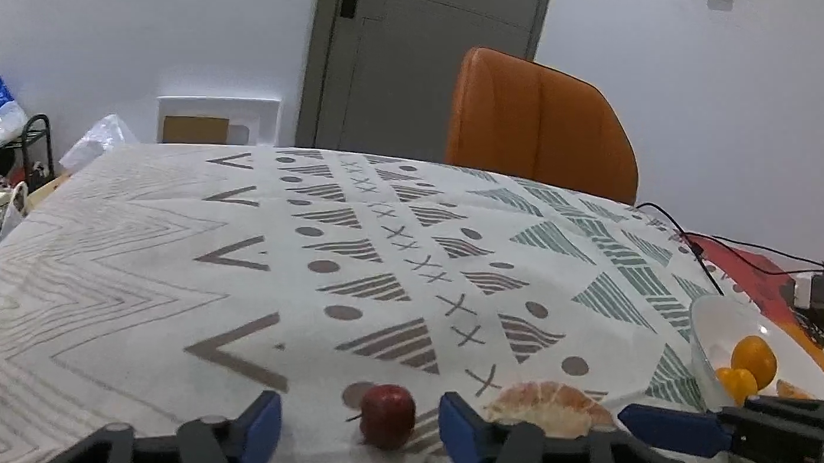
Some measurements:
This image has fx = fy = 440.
Edge to edge, how wide is the small dark red fruit near column 388, row 407? Give it in centimeters.
about 2.0 centimetres
Give an estimate of the distance between the small dark red fruit near column 388, row 407 and the white plate near column 722, row 322. Give it in centimeters.
about 28.2 centimetres
From where the camera stands, is the white plate near column 722, row 322 or the small dark red fruit near column 388, row 407 closer?
the small dark red fruit
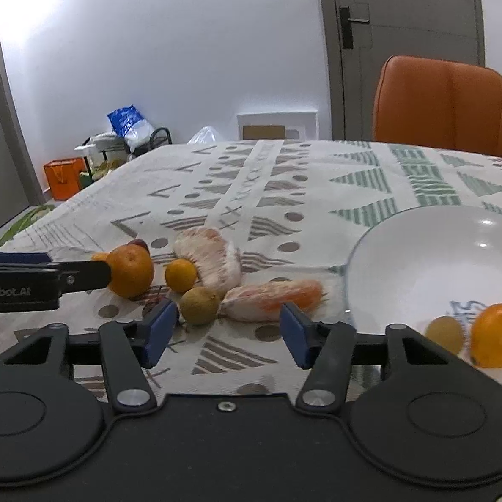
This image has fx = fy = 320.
Edge to edge, how wide is the yellow-green fruit near column 200, row 304? Give it in centimeters.
about 2.5 centimetres
Give an estimate of the distance between the white plate near column 430, row 262 and the yellow-green fruit near column 200, row 304. Give it in centimeters.
about 17.4 centimetres
